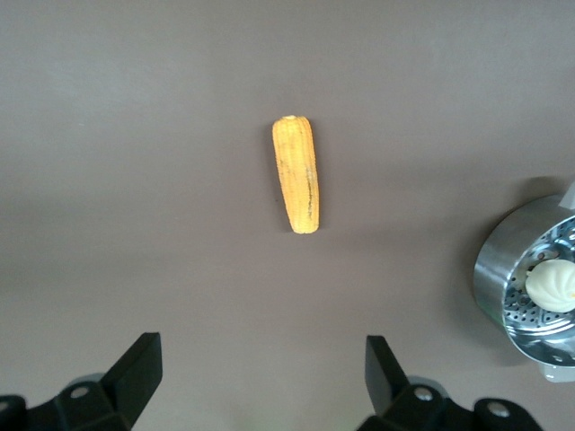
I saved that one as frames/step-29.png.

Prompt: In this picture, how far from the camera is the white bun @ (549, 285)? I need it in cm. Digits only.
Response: 50.1

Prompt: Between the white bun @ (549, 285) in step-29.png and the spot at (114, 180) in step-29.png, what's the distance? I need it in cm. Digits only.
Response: 63.9

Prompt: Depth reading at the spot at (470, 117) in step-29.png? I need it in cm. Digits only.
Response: 46.8

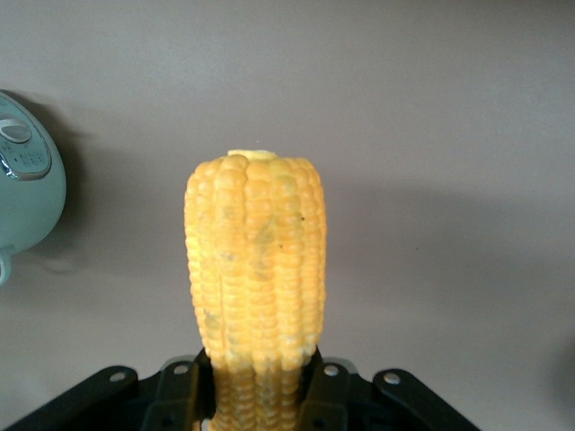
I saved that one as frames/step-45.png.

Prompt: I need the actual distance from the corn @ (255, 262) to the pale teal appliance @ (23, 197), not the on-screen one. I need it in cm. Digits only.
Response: 47.0

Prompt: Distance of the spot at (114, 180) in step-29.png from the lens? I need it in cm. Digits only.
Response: 48.1

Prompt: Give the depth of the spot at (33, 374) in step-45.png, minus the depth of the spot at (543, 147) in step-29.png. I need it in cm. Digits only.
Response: 16.0

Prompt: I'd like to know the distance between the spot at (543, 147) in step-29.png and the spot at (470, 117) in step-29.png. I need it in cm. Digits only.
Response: 11.6

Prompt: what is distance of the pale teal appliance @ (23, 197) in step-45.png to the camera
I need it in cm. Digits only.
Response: 43.9

